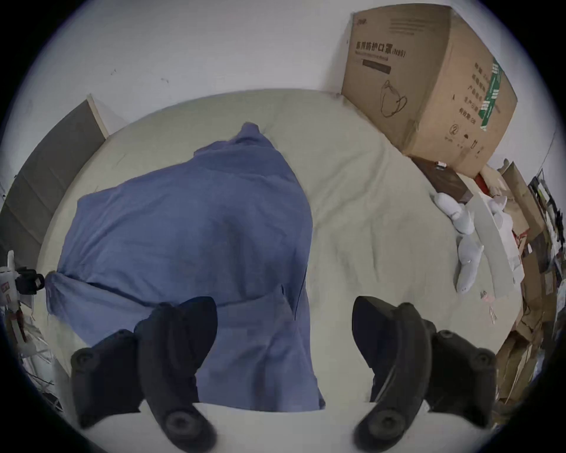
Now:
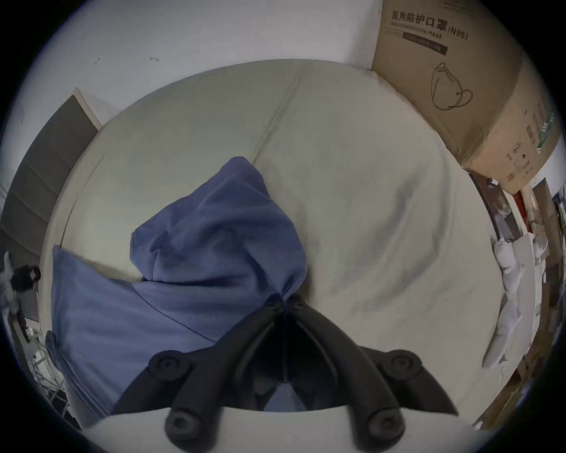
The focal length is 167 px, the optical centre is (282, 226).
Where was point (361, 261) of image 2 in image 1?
[313, 191]
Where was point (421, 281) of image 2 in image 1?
[355, 203]
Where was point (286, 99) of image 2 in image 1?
[272, 118]
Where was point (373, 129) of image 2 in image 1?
[328, 134]
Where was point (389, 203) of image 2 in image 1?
[331, 168]
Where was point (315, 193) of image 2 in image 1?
[287, 164]
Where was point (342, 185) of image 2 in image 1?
[303, 161]
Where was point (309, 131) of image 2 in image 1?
[286, 137]
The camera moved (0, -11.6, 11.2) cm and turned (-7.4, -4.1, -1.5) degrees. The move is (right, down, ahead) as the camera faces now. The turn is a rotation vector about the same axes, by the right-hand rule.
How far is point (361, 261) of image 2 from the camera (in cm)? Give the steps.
Same point in image 1: (313, 191)
Lens distortion: too large to triangulate
Depth by eye: about 13.0 cm
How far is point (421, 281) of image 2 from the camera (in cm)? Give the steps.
Same point in image 1: (355, 203)
Lens distortion: too large to triangulate
Depth by eye: about 11.9 cm
